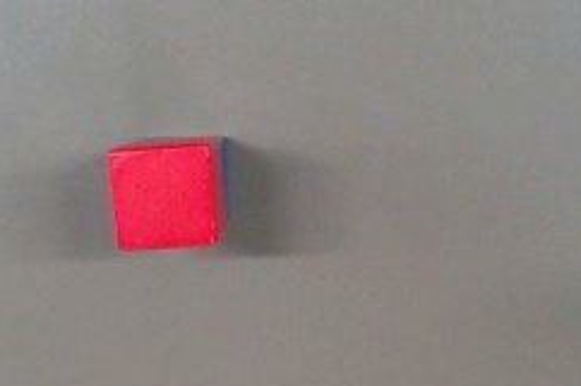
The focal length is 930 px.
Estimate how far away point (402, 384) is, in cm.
55.3
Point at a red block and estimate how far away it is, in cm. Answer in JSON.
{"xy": [166, 195], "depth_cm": 44.5}
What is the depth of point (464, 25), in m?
0.500
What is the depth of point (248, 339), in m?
0.553
